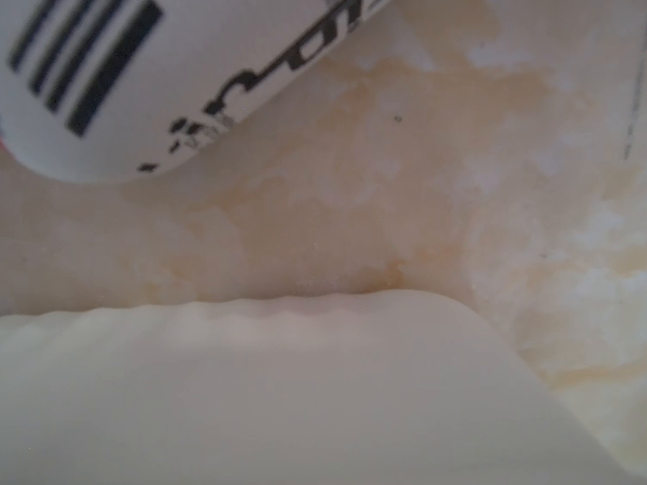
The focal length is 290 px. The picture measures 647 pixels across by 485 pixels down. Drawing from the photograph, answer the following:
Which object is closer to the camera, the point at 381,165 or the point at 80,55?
the point at 80,55

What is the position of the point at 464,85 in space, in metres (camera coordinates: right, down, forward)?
(0.040, -0.042, 0.081)

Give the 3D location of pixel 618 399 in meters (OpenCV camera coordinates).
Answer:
(0.130, 0.064, 0.130)

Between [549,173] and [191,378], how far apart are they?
0.396 ft

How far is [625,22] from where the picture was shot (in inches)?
3.00

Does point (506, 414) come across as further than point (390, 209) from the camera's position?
No

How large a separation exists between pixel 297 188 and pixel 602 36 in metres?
0.092

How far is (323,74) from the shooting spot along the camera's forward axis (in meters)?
0.079

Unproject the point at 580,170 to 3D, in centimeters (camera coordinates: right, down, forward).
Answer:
(8.1, -2.1, 9.1)

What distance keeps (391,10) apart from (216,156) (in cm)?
6.1

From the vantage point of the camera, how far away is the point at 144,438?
0.065 m

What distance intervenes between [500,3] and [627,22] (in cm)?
3.5

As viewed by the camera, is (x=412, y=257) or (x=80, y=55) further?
(x=412, y=257)

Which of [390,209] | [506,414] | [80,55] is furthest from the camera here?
[390,209]

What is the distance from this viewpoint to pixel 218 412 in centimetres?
7.3

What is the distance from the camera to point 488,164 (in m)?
0.090

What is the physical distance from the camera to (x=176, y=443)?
2.63 inches

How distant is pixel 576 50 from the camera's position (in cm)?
7.8

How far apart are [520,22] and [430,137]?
34 mm

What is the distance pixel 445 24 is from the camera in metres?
0.075

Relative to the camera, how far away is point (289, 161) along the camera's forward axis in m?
0.087

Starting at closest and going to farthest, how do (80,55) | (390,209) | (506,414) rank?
(80,55) < (506,414) < (390,209)

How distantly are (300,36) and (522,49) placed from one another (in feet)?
0.216
